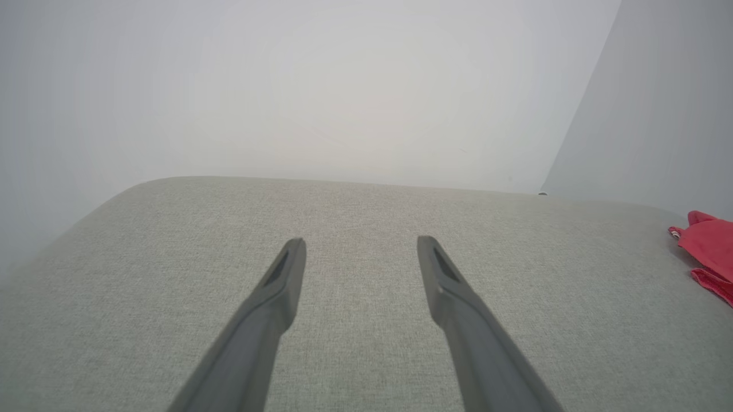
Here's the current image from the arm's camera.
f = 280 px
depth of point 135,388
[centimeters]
19.1 cm
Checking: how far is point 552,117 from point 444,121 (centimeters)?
27.4 cm
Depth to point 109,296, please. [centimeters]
25.3 cm
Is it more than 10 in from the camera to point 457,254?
yes
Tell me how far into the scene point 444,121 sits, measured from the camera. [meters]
0.672 m
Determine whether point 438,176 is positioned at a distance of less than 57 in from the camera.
yes
